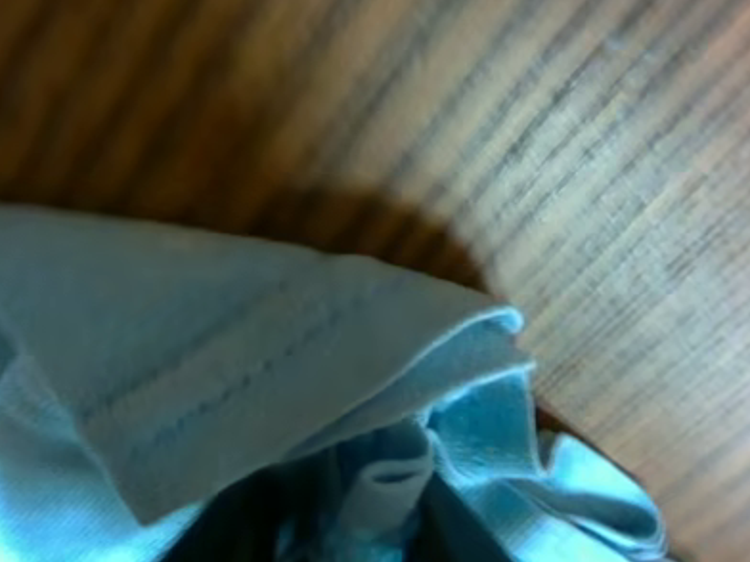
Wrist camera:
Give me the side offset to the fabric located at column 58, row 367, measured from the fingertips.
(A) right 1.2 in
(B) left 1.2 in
(B) left 1.2 in
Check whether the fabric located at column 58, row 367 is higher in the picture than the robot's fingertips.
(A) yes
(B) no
(A) yes
